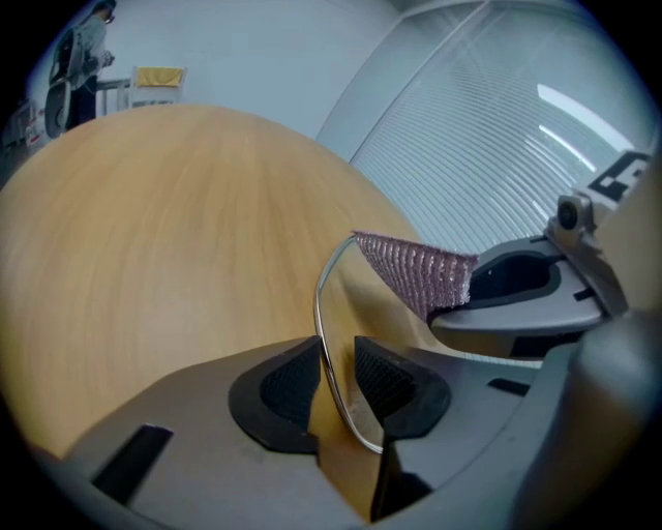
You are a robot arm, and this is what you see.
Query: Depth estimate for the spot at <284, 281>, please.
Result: 14.7 centimetres.
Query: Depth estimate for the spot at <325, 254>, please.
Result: 20.0 centimetres.
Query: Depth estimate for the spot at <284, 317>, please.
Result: 12.8 centimetres.
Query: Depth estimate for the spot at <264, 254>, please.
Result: 15.1 centimetres.
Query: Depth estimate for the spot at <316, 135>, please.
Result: 148.2 centimetres.
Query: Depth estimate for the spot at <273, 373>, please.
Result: 5.5 centimetres.
